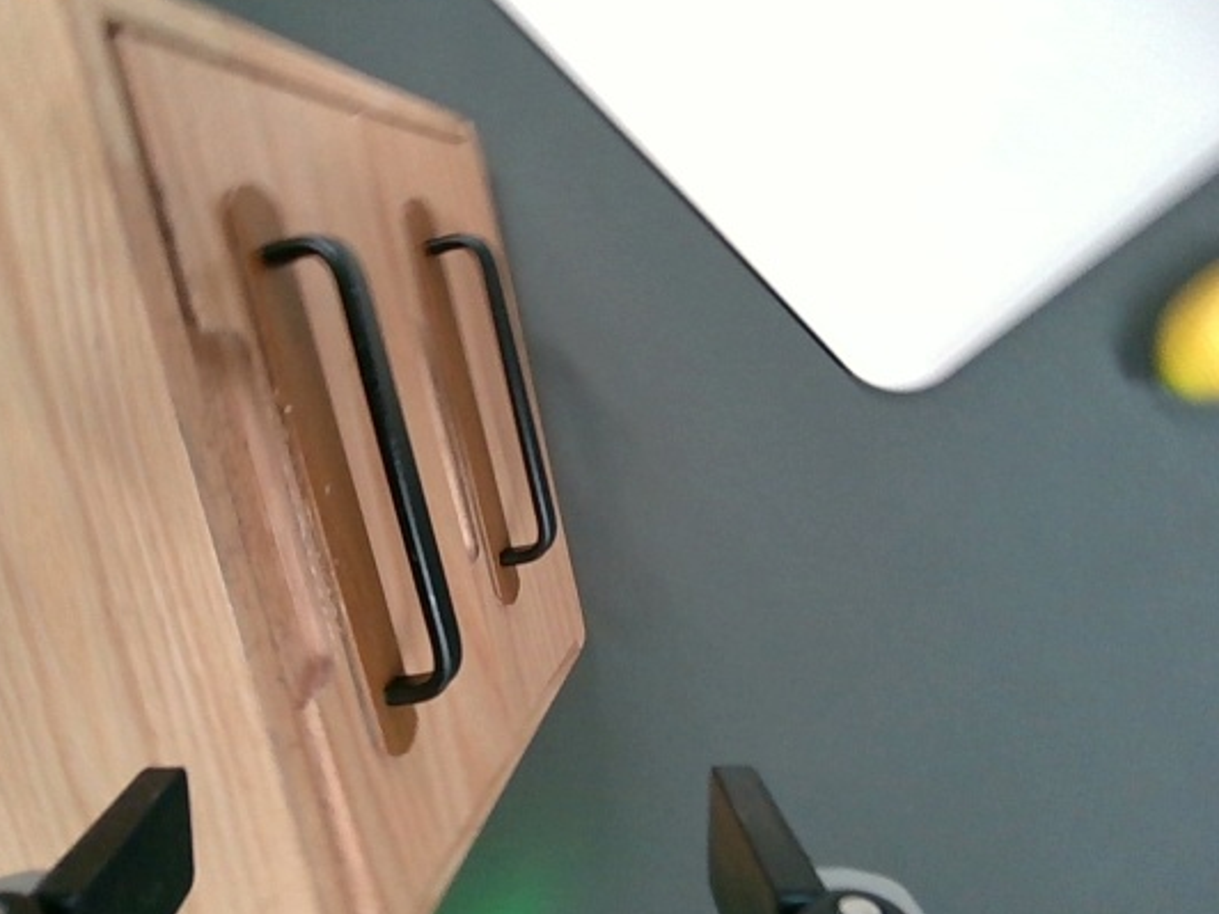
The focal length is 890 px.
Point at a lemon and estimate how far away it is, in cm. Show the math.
Position in the image: (1185, 347)
Endpoints: (1186, 285), (1186, 397)
Span in pixels = 397 - 285 = 112 px
Actual span ~ 5.8 cm
Distance from the camera = focal length * actual span / span in pixels = 890 * 5.8 / 112 = 46.1 cm
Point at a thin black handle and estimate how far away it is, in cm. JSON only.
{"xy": [418, 686], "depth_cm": 32.0}
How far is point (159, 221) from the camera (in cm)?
25.7
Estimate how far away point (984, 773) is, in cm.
53.0
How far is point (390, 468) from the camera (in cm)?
29.5
